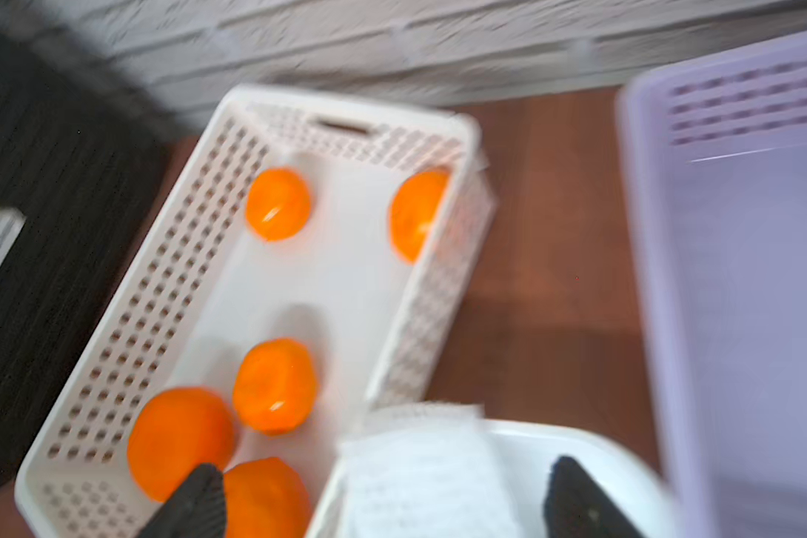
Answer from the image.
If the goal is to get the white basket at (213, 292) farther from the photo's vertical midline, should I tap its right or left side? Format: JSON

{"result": "right"}

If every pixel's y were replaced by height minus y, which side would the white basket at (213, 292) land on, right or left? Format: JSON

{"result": "left"}

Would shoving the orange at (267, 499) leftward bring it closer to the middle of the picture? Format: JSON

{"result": "no"}

